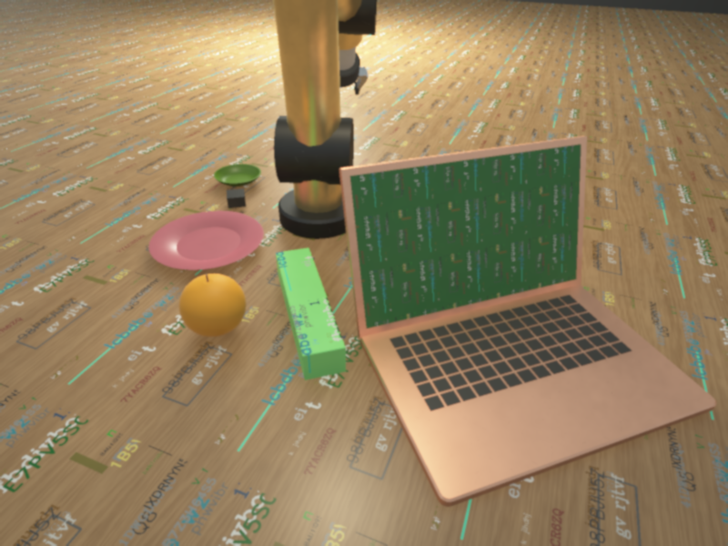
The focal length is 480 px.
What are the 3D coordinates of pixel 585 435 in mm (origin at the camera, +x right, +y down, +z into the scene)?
(217, 159, 468)

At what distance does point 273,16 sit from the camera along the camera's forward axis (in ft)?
8.527

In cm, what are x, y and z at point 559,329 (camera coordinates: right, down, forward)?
(24.1, 7.0, 58.9)

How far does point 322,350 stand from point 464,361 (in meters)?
0.162

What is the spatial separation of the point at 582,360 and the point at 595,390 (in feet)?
0.141

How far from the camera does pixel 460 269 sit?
0.596 meters

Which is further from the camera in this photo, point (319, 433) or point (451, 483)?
point (319, 433)

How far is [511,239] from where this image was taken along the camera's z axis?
0.610m

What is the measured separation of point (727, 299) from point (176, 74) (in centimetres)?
162.6

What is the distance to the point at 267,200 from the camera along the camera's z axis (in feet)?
2.885

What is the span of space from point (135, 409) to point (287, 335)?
184 millimetres

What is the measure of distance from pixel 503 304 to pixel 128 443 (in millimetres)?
462

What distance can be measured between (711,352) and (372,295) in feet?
1.369

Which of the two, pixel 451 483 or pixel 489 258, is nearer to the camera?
pixel 451 483

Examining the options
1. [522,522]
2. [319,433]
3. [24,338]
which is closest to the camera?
[522,522]

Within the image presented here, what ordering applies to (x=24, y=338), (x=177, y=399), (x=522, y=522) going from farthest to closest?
(x=24, y=338), (x=177, y=399), (x=522, y=522)

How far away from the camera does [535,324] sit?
0.598m

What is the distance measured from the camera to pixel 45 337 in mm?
584

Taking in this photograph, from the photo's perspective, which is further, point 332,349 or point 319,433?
point 332,349

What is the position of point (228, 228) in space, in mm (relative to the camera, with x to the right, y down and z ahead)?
(-223, -73, 789)

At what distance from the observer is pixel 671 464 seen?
1.501 feet

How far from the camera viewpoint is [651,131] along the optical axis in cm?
121.2

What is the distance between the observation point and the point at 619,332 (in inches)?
23.17
